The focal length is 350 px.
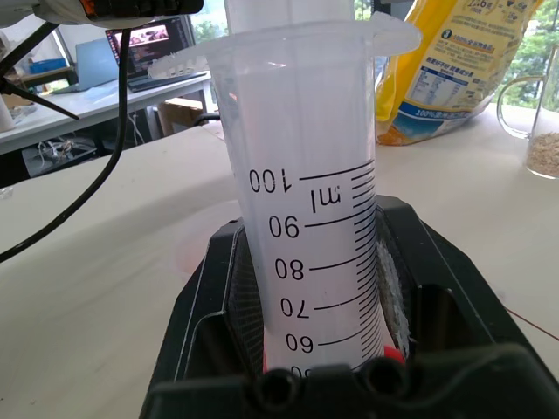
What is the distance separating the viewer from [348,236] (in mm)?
75

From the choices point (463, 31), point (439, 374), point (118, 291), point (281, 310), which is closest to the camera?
point (439, 374)

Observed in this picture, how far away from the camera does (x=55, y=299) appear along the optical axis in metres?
0.250

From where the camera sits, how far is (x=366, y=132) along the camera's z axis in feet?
0.236

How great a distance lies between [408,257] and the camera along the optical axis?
0.208 ft

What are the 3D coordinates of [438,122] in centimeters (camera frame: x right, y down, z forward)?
(20.2, -10.8, 42.9)

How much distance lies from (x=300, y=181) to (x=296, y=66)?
2.2 centimetres

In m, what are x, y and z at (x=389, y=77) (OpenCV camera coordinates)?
(0.134, -0.156, 0.406)

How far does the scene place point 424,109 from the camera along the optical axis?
0.412 m

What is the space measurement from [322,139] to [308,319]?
0.042 meters

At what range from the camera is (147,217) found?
339mm

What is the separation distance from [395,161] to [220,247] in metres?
0.356

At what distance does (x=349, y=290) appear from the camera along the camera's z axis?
0.079 m

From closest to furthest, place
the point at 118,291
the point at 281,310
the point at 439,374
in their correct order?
the point at 439,374 < the point at 281,310 < the point at 118,291

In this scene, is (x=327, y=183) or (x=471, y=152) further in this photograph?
(x=471, y=152)

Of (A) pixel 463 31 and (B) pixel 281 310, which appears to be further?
(A) pixel 463 31

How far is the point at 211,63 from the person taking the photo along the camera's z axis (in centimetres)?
6.8

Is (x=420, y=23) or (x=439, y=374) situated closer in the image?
(x=439, y=374)

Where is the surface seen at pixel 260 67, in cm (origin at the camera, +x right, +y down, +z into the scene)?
(-0.3, -2.7, 6.5)

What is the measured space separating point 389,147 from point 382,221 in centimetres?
37.8

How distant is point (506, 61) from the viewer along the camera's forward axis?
397 millimetres

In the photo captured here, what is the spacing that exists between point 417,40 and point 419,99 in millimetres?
366
